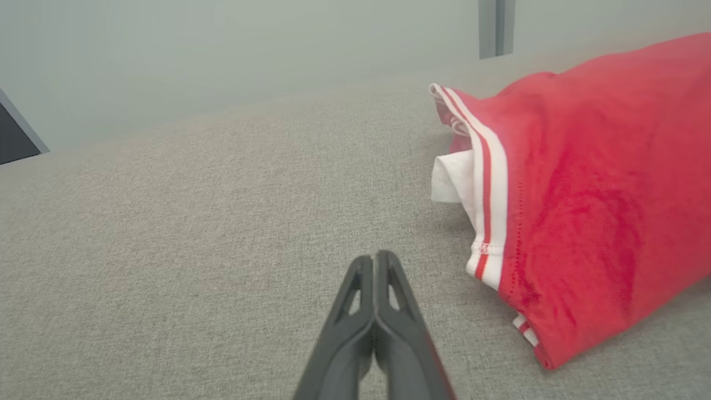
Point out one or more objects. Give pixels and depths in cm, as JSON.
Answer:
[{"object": "garment", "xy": [643, 186], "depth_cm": 16.1}]

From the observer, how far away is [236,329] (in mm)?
194

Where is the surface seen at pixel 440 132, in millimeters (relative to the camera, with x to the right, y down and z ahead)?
(68, -53, 292)

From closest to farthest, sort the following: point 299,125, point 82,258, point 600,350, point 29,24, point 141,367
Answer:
point 600,350 < point 141,367 < point 82,258 < point 299,125 < point 29,24

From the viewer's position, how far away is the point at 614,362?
0.153 m

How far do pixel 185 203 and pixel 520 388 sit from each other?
9.89 inches

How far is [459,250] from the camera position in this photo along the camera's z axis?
0.202m

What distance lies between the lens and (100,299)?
228mm

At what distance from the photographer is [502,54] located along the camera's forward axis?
68.0 centimetres

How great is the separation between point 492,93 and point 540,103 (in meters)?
0.128

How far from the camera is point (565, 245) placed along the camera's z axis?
16.7 centimetres

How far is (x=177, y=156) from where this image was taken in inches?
13.93

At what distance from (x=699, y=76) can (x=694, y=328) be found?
13.5 cm

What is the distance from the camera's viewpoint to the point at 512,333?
0.168 metres

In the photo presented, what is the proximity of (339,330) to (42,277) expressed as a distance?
279 mm

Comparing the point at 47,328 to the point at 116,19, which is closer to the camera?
the point at 47,328

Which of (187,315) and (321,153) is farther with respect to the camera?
(321,153)

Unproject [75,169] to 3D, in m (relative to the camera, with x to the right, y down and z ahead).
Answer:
(-0.291, -0.031, 0.390)
